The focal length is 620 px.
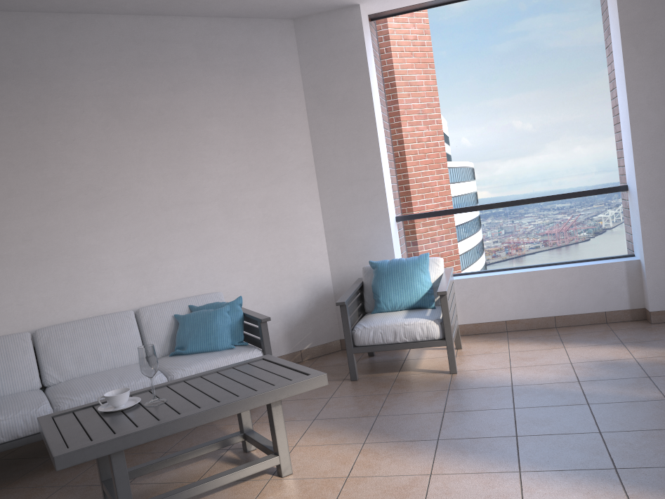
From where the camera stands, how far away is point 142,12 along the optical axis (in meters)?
4.65

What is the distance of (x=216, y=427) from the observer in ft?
13.0

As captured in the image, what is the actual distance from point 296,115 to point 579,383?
3.10 m

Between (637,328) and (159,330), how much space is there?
11.9 feet

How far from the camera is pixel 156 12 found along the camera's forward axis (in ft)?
15.3

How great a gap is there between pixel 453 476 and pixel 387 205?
2860mm

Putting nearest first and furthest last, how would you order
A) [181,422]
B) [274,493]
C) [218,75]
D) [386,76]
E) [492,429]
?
[181,422] → [274,493] → [492,429] → [218,75] → [386,76]

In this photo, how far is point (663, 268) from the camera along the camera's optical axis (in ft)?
15.8

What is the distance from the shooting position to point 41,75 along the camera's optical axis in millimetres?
4352

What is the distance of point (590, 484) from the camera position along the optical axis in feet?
8.39

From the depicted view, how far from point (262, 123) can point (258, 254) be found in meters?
1.08

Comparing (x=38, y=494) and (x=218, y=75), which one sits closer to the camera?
(x=38, y=494)

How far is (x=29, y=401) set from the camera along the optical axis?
3.70 m

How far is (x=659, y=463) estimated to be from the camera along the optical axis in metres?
2.65

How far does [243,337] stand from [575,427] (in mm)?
2277

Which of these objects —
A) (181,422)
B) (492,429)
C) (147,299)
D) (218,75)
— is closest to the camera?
(181,422)

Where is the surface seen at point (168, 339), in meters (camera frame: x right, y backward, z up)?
(-1.17, -4.46, -0.64)

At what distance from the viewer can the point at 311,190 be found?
213 inches

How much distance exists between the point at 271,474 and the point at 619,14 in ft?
13.6

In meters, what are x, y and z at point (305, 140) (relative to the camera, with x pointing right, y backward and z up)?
(-0.24, -5.38, 0.94)

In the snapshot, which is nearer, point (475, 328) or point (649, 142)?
point (649, 142)

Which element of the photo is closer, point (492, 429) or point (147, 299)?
point (492, 429)

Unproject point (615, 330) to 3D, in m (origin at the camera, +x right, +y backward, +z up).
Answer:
(2.22, -4.85, -0.63)
